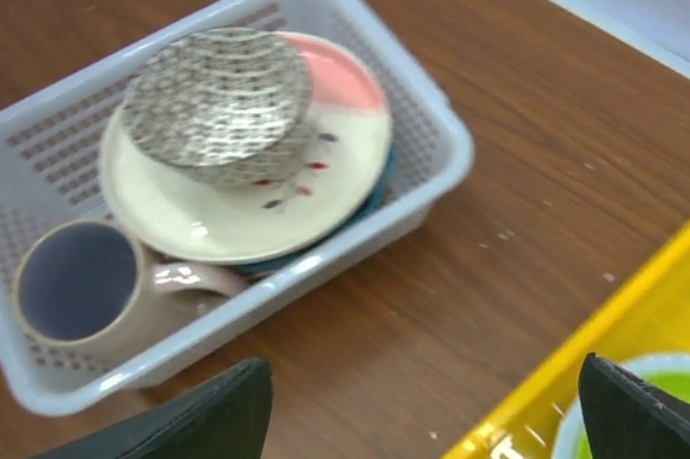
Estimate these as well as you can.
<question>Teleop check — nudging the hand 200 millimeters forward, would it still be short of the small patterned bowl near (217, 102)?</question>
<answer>yes</answer>
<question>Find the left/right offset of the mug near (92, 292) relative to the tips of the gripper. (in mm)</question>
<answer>217 left</answer>
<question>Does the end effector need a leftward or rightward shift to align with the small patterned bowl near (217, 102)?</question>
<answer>left</answer>
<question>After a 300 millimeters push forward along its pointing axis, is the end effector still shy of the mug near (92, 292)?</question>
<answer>no</answer>
